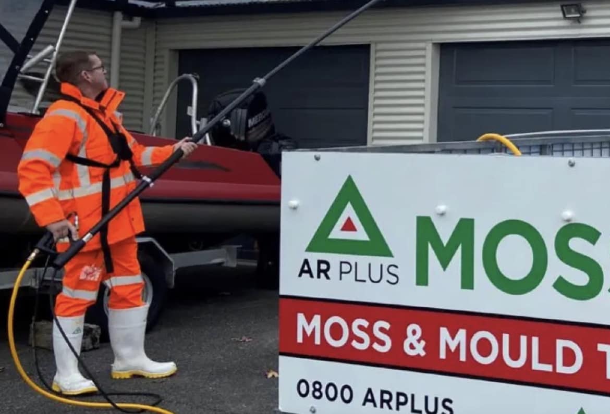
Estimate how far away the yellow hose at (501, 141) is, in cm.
302.7
